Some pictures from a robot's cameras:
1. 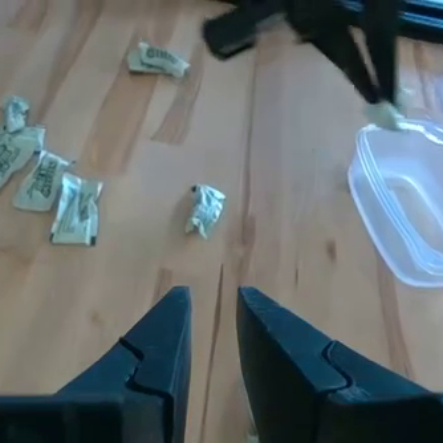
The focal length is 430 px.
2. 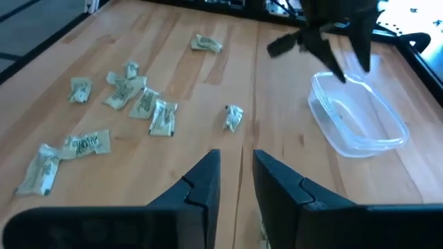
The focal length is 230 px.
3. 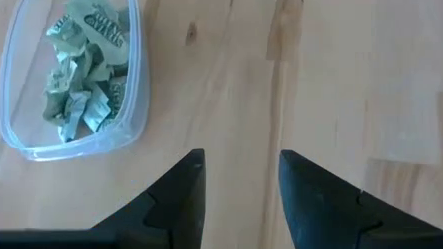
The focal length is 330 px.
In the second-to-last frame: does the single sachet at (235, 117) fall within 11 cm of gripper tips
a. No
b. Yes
a. No
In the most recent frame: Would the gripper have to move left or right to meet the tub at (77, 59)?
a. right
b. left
b. left
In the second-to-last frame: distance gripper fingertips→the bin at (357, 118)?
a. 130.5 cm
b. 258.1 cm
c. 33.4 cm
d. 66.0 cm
c. 33.4 cm
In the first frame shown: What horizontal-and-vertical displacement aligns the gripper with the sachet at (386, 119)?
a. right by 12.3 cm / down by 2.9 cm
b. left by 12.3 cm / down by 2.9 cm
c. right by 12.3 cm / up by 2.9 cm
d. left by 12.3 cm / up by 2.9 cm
c. right by 12.3 cm / up by 2.9 cm
